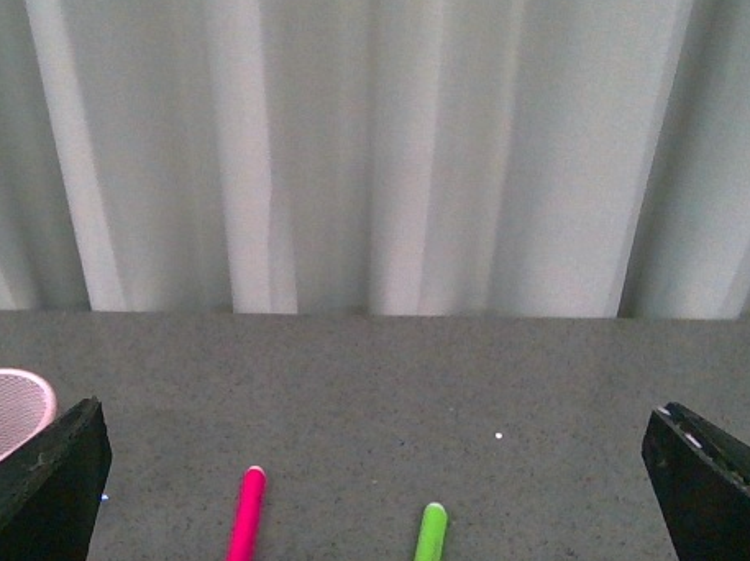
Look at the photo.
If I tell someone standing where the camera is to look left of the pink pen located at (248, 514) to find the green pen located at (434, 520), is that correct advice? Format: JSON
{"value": "no"}
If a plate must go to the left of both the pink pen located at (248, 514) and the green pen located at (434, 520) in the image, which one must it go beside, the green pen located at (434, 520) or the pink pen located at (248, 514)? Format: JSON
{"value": "the pink pen"}
